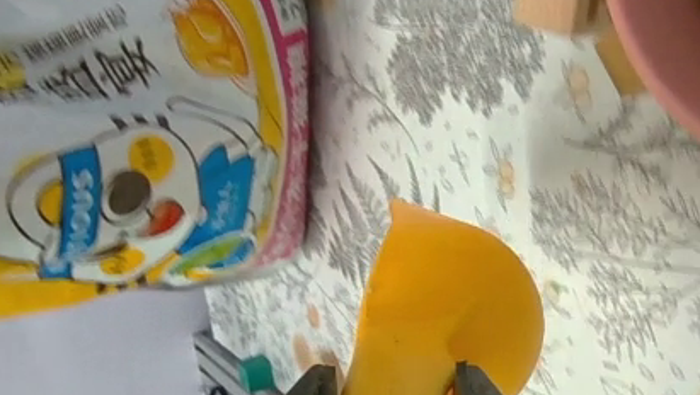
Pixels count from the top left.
1. How far do you reckon the bag @ (62, 120) is from the scoop @ (447, 291)?
a) 21.9 centimeters b) 11.9 centimeters c) 6.5 centimeters
a
2. what depth is the scoop @ (447, 291) at
a) 24.8 centimeters b) 11.8 centimeters c) 8.2 centimeters d) 17.1 centimeters
d
3. Which sits further from the lens, the bag @ (62, 120) or the spot at pixel (406, 286)?
a) the spot at pixel (406, 286) b) the bag @ (62, 120)
b
4. How far is the spot at pixel (404, 85) from me, looking through this camera?
a) 16.5 centimeters b) 25.7 centimeters c) 39.8 centimeters
c
5. Using depth, how far is the spot at pixel (530, 201) from the spot at pixel (404, 85)?
a) 1.9 centimeters b) 3.4 centimeters c) 10.8 centimeters d) 6.0 centimeters
c
6. Is the spot at pixel (503, 215) in excess of 80 centimeters from the lens?
a) Yes b) No
b
7. What is the direct line distance between the spot at pixel (128, 16) and the spot at pixel (48, 208)?
a) 10.1 centimeters b) 5.5 centimeters c) 18.7 centimeters
a
